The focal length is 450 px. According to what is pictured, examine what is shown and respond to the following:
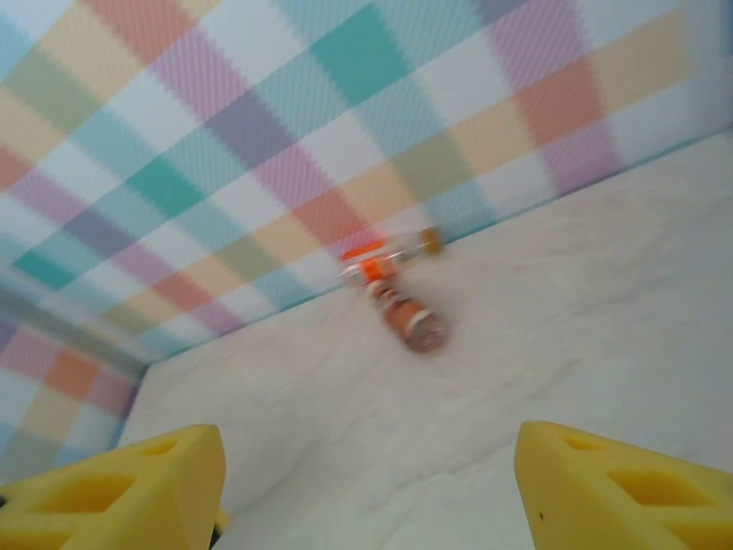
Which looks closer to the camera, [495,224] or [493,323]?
[493,323]

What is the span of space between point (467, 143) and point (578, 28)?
0.17 meters

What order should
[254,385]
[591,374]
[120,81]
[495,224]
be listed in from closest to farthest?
[591,374], [120,81], [495,224], [254,385]

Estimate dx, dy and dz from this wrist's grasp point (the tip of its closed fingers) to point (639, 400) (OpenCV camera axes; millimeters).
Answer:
(262, 82, 329)

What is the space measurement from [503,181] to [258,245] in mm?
396

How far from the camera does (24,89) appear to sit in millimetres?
558

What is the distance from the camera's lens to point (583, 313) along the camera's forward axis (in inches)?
19.87

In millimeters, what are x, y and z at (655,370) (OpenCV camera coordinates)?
(283, 90, 429)

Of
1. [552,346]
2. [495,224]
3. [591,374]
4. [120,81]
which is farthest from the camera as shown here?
[495,224]

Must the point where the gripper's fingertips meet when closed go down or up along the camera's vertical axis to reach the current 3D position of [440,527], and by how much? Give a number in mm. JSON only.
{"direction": "down", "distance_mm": 221}

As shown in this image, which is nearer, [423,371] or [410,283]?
[423,371]

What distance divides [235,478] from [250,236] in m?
0.37

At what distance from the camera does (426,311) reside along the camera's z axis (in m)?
0.56

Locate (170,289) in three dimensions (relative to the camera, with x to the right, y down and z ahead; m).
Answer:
(-0.358, 0.024, 0.841)

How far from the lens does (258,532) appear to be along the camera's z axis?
1.901 feet

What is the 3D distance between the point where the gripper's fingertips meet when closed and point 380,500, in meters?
0.47

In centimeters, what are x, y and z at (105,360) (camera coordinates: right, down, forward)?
(-56.8, 18.6, 99.4)

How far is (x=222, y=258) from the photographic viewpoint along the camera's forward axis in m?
0.77

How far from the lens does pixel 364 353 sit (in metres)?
0.66

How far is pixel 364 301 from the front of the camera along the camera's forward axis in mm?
727

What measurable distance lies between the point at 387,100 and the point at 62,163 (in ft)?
1.54

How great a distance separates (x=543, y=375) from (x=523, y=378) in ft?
0.07

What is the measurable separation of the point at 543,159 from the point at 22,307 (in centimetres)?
97.5

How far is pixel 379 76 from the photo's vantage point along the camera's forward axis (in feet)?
1.73

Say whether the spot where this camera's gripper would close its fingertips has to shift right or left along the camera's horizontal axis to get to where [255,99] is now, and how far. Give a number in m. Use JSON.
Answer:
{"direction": "left", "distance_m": 0.132}

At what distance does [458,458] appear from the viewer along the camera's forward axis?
48.7cm
